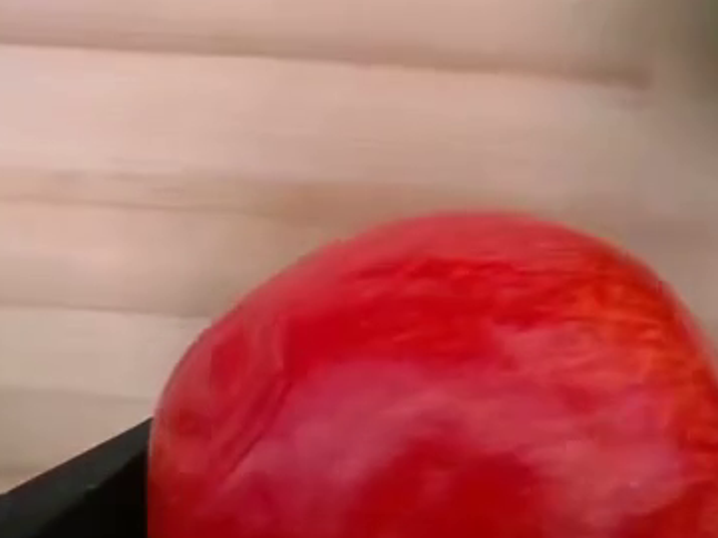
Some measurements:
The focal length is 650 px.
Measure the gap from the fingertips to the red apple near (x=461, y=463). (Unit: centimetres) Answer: That's about 4.8 centimetres.
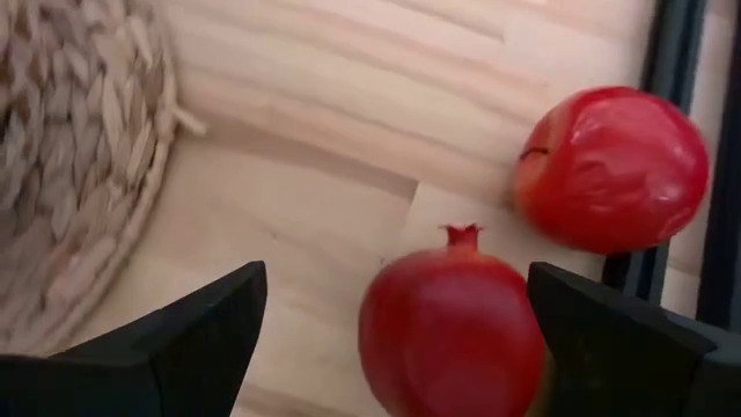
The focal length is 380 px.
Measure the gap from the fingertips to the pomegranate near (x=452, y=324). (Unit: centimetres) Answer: That's about 4.2 centimetres.
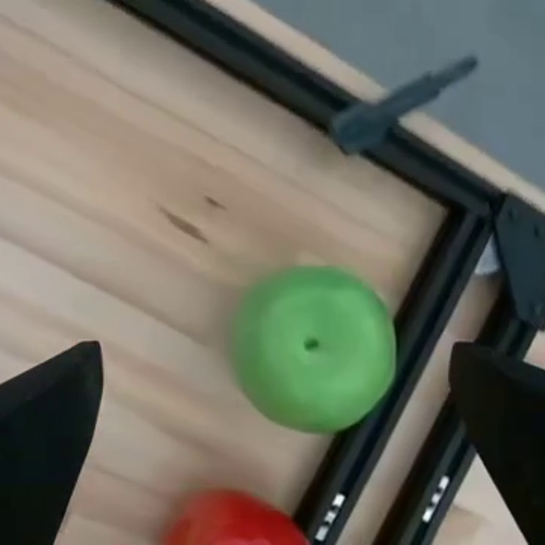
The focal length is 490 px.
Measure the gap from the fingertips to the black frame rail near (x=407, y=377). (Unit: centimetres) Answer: That's about 19.3 centimetres.
